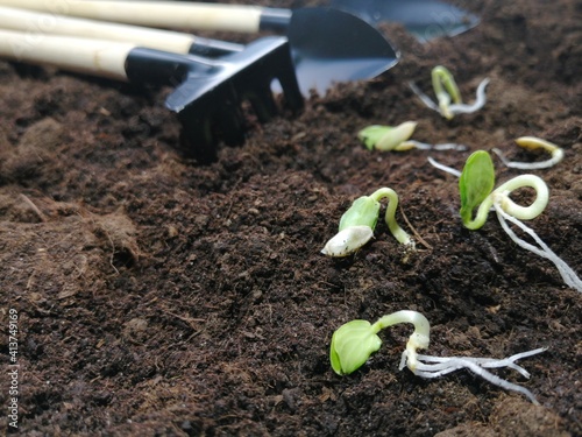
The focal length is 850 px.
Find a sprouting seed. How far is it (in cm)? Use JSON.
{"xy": [418, 364], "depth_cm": 21.0}
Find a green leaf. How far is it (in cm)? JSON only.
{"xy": [475, 183], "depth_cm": 22.9}
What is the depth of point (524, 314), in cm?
22.2
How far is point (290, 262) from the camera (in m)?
0.235
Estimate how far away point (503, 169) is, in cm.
26.2
